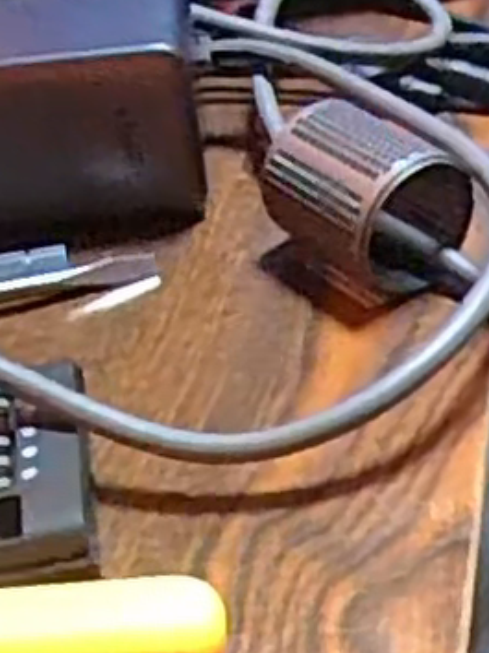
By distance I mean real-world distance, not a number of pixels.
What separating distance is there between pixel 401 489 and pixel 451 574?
0.026 meters

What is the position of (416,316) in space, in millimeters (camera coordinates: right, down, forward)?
(44, -3, 320)

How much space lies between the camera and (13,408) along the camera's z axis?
10.85 inches

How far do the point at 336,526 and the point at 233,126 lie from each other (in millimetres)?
190

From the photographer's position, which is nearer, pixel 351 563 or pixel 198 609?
pixel 198 609

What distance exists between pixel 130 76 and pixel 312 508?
5.39 inches

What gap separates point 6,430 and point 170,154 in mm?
111

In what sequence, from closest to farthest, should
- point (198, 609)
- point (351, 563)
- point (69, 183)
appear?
point (198, 609) → point (351, 563) → point (69, 183)

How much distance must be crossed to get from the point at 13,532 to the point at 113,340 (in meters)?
0.081

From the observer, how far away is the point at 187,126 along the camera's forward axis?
0.351m

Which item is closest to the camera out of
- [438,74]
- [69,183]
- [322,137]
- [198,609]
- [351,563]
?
[198,609]

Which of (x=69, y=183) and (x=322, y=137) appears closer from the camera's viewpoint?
(x=322, y=137)

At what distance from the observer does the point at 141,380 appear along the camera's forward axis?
31.0 centimetres

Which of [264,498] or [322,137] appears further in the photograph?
[322,137]

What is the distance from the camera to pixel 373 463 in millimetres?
277

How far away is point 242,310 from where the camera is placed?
0.329 metres

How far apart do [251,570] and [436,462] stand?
5.0 centimetres

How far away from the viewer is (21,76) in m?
0.339

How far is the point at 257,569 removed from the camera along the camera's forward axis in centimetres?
25.6

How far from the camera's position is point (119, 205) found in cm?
36.4

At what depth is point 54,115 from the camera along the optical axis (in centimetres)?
34.6

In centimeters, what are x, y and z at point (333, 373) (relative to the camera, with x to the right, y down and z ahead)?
(2.2, 1.2, 30.5)

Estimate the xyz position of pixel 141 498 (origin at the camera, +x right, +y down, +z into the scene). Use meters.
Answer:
(-0.023, 0.038, 0.275)
